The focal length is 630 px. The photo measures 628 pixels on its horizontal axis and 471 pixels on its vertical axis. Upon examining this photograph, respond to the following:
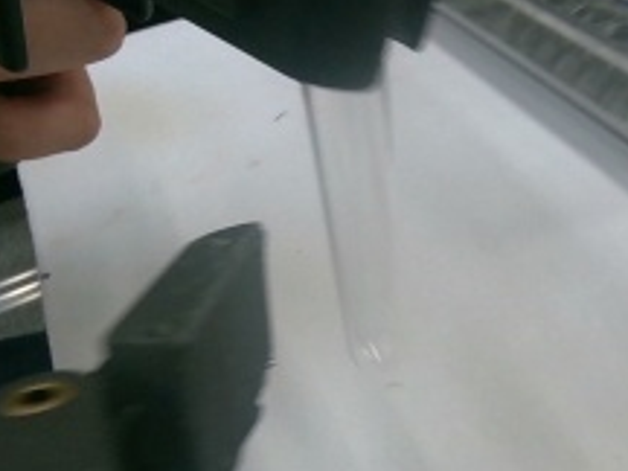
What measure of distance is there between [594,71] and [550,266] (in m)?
0.104

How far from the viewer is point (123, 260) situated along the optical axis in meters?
0.285

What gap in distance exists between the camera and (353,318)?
0.774 ft

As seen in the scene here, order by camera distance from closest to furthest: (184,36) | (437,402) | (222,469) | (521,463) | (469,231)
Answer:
(222,469) → (521,463) → (437,402) → (469,231) → (184,36)

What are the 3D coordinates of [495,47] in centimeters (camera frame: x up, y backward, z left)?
(10.6, -35.3, -10.3)

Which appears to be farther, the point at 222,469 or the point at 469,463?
the point at 469,463

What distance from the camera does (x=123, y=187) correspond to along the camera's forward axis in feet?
1.062

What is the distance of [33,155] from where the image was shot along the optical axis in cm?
18.1

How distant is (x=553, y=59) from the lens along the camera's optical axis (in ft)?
1.002

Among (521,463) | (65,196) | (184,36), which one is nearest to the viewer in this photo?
(521,463)

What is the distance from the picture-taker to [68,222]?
1.020ft

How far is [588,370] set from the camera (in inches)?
7.86

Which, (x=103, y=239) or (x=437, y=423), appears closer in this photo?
(x=437, y=423)

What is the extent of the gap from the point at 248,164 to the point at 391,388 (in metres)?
0.150

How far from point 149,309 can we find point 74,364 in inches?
7.27

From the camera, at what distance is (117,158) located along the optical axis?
1.124 feet

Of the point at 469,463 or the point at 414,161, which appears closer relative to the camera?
the point at 469,463

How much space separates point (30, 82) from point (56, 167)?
0.584 feet

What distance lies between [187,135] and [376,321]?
16.7cm

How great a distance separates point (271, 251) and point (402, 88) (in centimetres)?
13.2

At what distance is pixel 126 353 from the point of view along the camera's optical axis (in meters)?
0.075

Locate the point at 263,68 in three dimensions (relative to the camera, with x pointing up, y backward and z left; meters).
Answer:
(0.098, -0.389, 0.028)

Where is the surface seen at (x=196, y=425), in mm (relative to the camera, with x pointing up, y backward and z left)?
(-23, -76, 14)
